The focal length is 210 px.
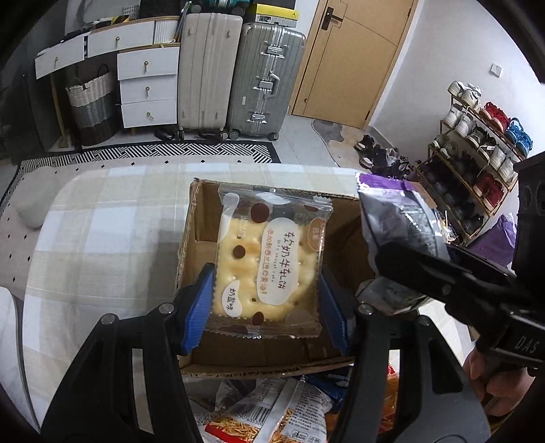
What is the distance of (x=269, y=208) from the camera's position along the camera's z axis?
12.0cm

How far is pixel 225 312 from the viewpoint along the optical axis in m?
0.10

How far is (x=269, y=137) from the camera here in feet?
5.51

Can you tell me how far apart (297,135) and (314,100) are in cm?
69.1

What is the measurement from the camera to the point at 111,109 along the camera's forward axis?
111.5cm

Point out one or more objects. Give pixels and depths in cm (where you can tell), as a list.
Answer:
- shoe rack [477, 153]
- wooden door [347, 58]: 174.1 cm
- pale checked cloth [102, 239]: 28.9 cm
- clear-wrapped yellow cracker packet [271, 261]
- woven basket [92, 102]
- open cardboard box [199, 363]

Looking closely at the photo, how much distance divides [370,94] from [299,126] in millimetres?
1204

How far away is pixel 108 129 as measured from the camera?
3.854ft

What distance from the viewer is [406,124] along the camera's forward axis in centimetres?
198.7

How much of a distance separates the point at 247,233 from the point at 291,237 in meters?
0.02

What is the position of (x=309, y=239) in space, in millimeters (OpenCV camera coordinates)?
(23, 14, 117)

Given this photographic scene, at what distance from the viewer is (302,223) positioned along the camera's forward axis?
11.9 cm

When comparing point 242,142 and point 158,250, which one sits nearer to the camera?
point 158,250

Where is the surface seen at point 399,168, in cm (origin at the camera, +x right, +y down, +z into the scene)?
(131.2, -46.2, 176.5)

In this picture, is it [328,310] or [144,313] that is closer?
[328,310]

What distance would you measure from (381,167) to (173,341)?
2102 mm

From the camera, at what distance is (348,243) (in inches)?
12.08

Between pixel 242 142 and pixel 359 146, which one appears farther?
pixel 359 146
